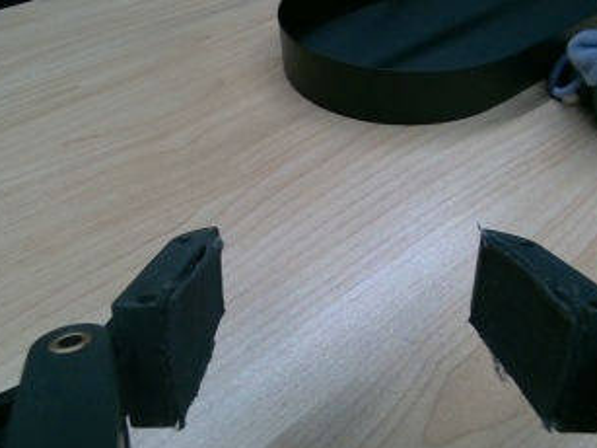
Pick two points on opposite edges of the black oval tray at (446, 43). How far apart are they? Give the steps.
Real size: about 15.1 cm
Opposite edges: (284, 62), (553, 62)
Size in the image = 553 - 284 = 269 px
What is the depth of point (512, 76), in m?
0.22
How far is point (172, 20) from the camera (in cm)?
32.7
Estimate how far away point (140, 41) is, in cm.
30.7
